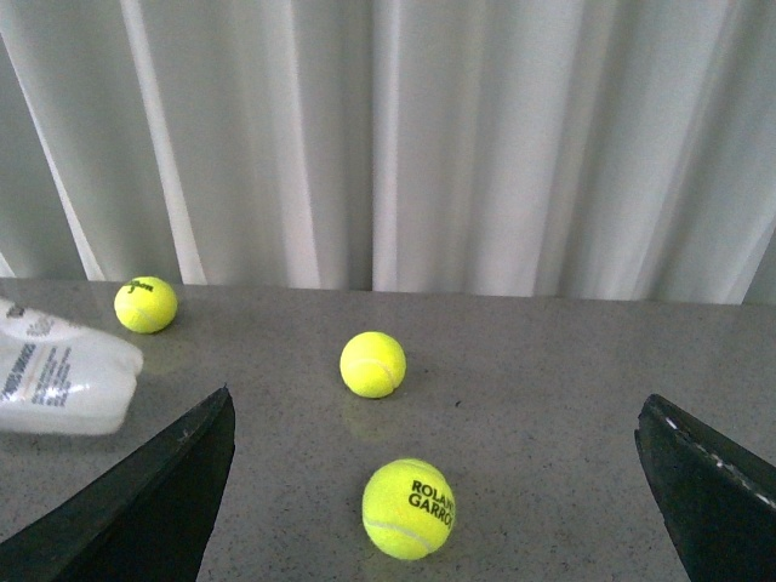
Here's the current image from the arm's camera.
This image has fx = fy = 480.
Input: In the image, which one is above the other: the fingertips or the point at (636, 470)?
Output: In the image, the fingertips are above the point at (636, 470).
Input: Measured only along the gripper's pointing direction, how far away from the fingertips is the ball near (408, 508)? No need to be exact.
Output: 14 cm from the fingertips.
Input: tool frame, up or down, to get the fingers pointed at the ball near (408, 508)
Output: Shift down.
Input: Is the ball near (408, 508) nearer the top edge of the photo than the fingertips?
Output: No.
